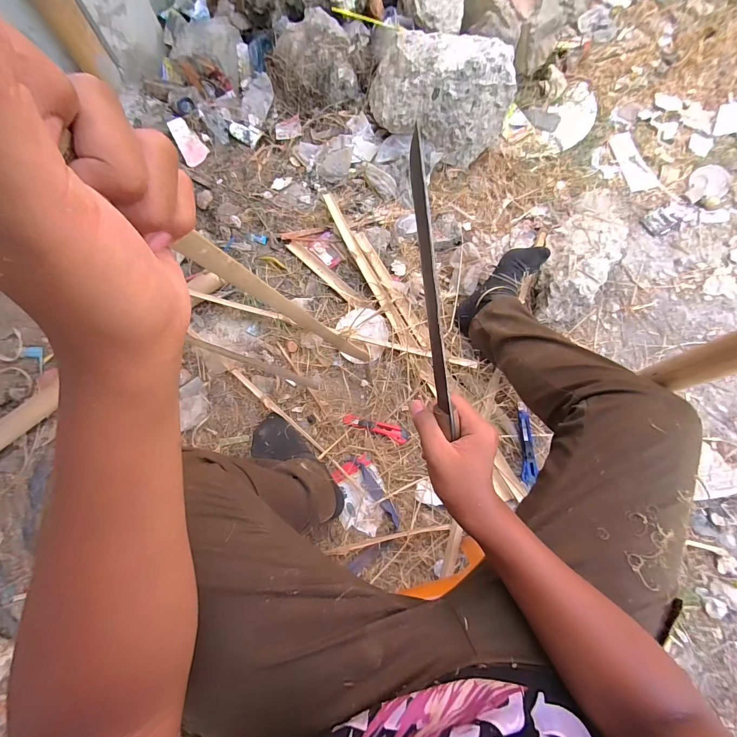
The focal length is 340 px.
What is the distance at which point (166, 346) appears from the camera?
152 mm

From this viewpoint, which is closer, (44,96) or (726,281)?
(44,96)

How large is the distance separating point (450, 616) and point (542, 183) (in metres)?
1.03

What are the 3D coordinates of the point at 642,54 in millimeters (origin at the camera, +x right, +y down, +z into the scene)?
(803, -921, 1012)

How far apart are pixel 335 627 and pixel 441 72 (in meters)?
1.02

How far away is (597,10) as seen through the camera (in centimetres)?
103.3

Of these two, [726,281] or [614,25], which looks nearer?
[726,281]

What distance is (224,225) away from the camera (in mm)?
846

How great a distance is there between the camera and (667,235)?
0.88 meters

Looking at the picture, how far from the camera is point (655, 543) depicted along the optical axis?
13.98 inches

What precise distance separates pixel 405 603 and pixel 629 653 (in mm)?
198

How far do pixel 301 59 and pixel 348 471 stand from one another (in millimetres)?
1029

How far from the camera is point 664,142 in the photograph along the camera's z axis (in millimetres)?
946

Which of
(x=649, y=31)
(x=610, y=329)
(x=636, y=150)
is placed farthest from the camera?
(x=649, y=31)

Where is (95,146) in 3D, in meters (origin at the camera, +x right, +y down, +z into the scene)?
(-0.094, -0.076, 0.118)

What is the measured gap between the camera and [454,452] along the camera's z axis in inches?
12.87

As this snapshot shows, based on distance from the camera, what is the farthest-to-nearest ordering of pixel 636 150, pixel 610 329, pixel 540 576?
pixel 636 150 → pixel 610 329 → pixel 540 576

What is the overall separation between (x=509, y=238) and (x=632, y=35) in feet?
2.61

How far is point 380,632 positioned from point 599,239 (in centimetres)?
87.2

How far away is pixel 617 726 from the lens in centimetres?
27.0

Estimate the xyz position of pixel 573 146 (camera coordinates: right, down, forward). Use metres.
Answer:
(0.562, -0.608, 0.945)

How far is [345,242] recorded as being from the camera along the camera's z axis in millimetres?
836

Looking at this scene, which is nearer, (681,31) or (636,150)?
(636,150)
